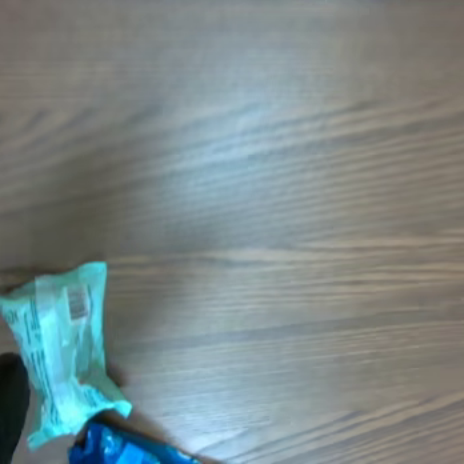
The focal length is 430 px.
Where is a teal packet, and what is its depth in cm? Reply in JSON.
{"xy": [51, 311], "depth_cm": 31.3}
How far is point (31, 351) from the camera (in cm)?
30.9
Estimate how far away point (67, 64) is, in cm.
32.9
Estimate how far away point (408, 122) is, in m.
0.386
